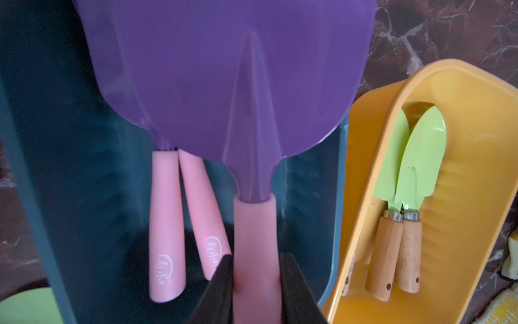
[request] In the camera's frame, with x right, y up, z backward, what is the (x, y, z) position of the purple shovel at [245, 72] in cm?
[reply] [-0.4, 2.7, -6.0]
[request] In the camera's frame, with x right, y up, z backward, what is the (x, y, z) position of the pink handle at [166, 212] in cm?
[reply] [-6.6, -3.4, -13.1]
